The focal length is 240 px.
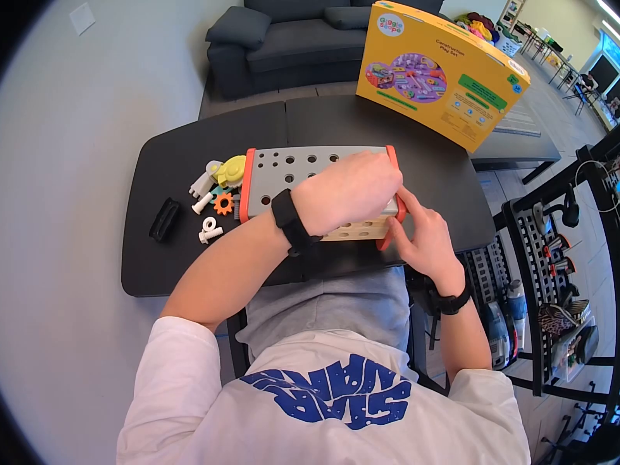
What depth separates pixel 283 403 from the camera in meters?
0.210

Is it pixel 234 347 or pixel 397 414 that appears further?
pixel 234 347

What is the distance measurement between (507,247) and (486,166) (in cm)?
48.9

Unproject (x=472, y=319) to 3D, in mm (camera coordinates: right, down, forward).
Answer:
(254, 139, 293)

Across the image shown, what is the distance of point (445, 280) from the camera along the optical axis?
0.295 metres

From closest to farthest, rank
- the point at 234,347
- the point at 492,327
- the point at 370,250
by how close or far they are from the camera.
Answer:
1. the point at 370,250
2. the point at 234,347
3. the point at 492,327

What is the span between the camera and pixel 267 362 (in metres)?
0.365

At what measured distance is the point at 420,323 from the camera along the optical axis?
0.578 m

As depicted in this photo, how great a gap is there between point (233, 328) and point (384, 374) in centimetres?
46.3

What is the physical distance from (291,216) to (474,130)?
0.588 meters

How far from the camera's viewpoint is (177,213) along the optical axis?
1.620ft

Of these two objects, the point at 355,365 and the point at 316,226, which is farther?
the point at 355,365

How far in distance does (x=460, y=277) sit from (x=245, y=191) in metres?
0.349

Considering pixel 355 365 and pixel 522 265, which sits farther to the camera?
pixel 522 265

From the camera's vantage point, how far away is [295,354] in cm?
36.2

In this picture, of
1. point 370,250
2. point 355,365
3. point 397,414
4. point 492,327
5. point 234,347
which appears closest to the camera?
point 397,414

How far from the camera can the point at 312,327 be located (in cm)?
45.6

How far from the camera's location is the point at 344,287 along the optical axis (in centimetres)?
48.9

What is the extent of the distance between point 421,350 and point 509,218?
2.068 ft

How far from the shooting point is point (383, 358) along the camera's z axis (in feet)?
1.273

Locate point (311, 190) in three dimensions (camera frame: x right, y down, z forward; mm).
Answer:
(1, -41, 231)

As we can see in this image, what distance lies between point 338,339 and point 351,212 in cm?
25.6

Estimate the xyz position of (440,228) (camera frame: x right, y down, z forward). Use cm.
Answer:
(18.5, -0.6, 30.2)
